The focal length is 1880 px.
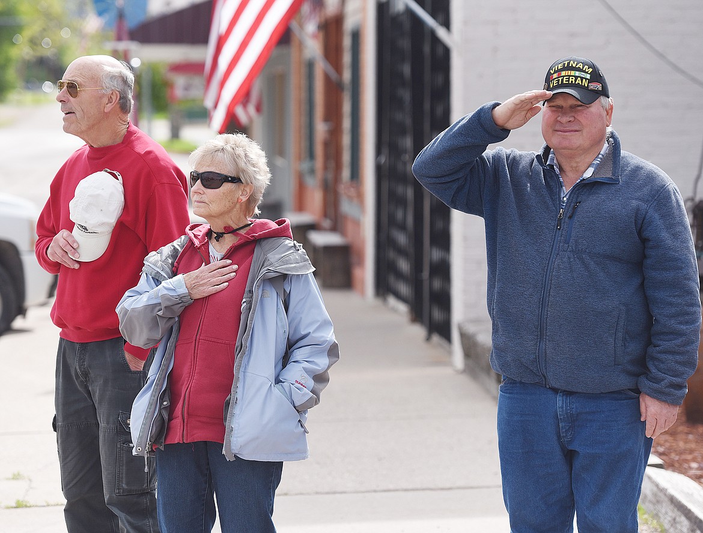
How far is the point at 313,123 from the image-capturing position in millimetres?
28687

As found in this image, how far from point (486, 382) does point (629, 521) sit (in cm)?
703

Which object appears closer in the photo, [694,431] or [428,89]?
[694,431]

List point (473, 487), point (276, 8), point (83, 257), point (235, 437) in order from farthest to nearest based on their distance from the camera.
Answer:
1. point (276, 8)
2. point (473, 487)
3. point (83, 257)
4. point (235, 437)

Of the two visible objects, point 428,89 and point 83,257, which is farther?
point 428,89

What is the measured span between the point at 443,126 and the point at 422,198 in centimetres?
230

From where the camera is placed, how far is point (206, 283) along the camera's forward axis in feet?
18.9

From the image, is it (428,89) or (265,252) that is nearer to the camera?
(265,252)

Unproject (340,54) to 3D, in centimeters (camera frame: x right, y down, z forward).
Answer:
(-15, -280, 2480)

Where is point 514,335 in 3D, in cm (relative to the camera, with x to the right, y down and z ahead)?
(52, 22, 604)

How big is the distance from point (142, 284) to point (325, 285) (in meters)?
16.5

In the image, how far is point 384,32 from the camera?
773 inches

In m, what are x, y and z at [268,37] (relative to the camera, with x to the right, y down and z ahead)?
(-0.55, -1.51, 12.37)

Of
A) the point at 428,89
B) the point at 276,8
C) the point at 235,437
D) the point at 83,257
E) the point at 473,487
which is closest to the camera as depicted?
the point at 235,437

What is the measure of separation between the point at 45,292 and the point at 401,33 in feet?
14.1

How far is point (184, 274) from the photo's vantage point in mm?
5926

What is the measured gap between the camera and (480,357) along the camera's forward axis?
1284 cm

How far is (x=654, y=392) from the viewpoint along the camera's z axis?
18.7ft

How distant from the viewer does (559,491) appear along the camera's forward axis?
608 cm

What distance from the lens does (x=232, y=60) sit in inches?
509

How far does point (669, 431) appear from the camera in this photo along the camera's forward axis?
35.5ft

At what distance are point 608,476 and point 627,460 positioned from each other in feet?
0.26

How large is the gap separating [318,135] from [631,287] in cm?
2135
